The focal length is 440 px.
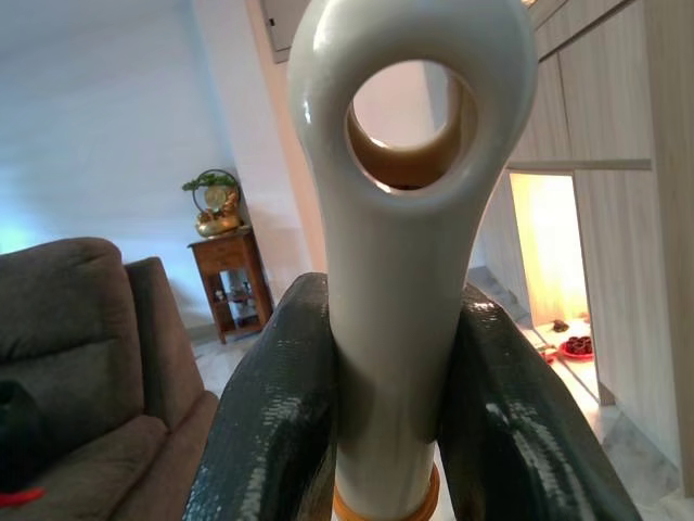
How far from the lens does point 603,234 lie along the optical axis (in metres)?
1.097

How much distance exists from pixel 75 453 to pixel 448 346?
36.86 inches

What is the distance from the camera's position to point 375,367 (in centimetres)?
6.8

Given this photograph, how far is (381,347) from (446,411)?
2.1 cm

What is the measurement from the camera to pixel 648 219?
885 millimetres

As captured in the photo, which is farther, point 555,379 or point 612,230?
point 612,230

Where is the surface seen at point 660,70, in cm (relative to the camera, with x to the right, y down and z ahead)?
(56.0, -34.2, 79.9)

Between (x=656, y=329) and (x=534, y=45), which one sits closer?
(x=534, y=45)

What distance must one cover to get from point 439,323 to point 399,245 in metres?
0.014

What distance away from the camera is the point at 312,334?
0.069m

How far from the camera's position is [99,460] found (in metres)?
0.761

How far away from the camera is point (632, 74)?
84.5 centimetres

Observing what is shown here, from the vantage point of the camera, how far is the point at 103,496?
2.403 feet

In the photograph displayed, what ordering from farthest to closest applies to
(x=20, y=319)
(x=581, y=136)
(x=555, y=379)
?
1. (x=581, y=136)
2. (x=20, y=319)
3. (x=555, y=379)

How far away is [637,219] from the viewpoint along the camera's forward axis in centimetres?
92.7

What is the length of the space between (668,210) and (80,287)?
1.116 metres

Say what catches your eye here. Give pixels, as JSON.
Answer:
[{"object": "white broom handle", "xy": [402, 218]}]

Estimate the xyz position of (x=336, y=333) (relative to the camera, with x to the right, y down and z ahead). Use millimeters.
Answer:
(-2, 12, 69)
